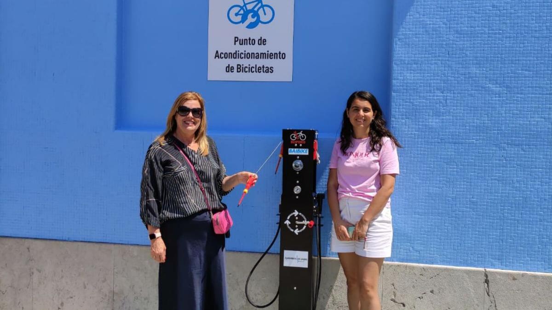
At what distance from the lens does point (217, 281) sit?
306cm

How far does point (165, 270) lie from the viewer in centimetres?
296

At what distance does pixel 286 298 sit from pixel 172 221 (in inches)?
46.5

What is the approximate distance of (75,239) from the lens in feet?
14.3

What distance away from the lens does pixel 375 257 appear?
10.8 feet

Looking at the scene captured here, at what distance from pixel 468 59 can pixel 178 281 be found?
278 centimetres

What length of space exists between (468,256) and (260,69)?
7.67 ft

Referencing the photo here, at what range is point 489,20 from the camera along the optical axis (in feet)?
12.2

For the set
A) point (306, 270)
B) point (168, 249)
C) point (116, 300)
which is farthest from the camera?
point (116, 300)

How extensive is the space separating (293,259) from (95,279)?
1.98 m

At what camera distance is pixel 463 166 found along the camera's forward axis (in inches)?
148

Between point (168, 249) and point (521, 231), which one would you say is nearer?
point (168, 249)

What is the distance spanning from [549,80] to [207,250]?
292 centimetres

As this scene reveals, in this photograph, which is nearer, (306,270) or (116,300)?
(306,270)

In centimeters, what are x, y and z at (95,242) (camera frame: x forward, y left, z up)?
(430, 165, -81)

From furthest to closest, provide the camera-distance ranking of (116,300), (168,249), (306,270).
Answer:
(116,300)
(306,270)
(168,249)

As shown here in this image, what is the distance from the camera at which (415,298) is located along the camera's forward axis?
3840 millimetres

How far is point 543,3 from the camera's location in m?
3.66

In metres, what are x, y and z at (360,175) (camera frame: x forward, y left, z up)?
(3.36, -0.61, -0.15)

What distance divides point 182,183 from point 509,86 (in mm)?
2656

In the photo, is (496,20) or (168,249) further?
(496,20)

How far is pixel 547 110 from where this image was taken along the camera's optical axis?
367 cm

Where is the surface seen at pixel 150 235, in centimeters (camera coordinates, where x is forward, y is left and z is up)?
(285, 76, -49)
